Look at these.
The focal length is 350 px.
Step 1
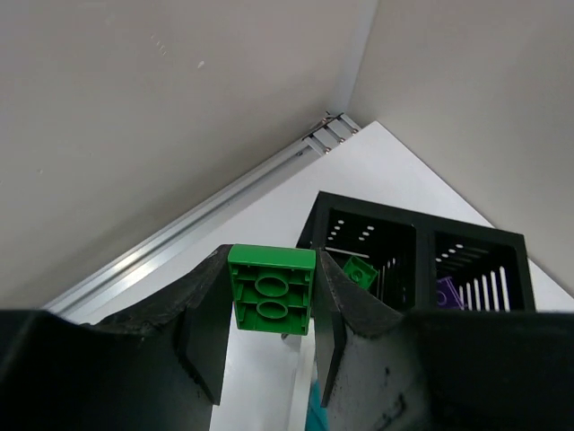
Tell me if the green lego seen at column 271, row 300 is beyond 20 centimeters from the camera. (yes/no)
no
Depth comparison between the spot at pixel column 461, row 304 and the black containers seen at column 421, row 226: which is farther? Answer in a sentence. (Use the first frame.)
The spot at pixel column 461, row 304 is further.
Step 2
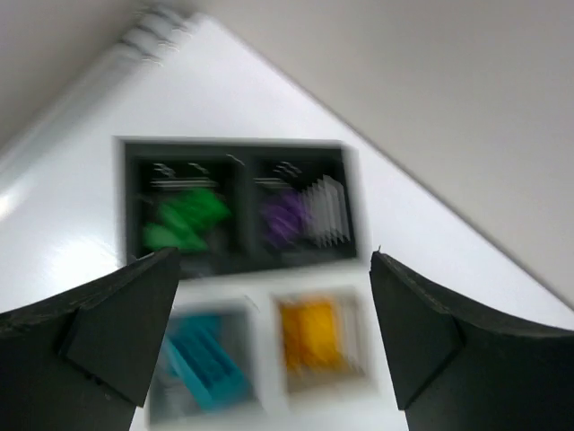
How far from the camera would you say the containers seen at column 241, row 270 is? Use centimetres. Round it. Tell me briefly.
Approximately 26 centimeters.
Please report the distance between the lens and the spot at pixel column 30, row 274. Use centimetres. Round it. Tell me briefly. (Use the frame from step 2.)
32 centimeters or so.
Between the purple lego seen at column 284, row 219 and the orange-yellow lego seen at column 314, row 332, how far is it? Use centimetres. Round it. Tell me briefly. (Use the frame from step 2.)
Roughly 11 centimeters.
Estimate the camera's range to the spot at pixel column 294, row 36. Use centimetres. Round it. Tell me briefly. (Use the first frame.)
Close to 36 centimeters.
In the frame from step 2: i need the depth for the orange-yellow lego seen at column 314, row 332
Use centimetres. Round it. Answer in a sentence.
The camera is 33 centimeters from the orange-yellow lego seen at column 314, row 332.
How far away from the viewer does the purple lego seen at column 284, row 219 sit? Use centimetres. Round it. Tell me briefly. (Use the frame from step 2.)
Roughly 35 centimeters.
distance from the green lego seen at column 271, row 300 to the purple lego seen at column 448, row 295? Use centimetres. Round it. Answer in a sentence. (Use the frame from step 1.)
They're about 27 centimeters apart.
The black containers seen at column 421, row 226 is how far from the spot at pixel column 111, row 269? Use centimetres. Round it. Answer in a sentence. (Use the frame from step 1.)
It's about 33 centimeters.
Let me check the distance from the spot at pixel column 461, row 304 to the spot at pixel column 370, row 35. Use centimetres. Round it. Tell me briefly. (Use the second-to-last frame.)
Just about 34 centimeters.
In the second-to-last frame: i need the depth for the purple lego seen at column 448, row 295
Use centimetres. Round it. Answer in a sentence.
That's 34 centimeters.
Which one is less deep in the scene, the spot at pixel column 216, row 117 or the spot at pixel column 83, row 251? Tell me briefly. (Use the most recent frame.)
Closer: the spot at pixel column 83, row 251
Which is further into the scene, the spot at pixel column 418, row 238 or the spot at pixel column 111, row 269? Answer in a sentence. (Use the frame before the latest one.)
The spot at pixel column 111, row 269 is the more distant one.
